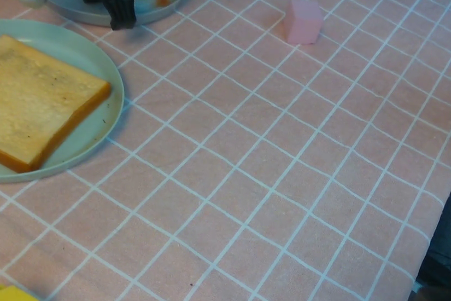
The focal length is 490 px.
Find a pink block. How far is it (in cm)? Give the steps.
Location: (304, 17)
Edges: (283, 21), (322, 21)
Size in the image = 322 - 283 = 39 px
Physical size ≈ 5.1 cm
Distance from the camera = focal length · physical size / size in the image = 490 · 5.1 / 39 = 64.1 cm
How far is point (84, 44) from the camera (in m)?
0.520
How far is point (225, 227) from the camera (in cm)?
44.7
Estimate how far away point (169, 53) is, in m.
0.576
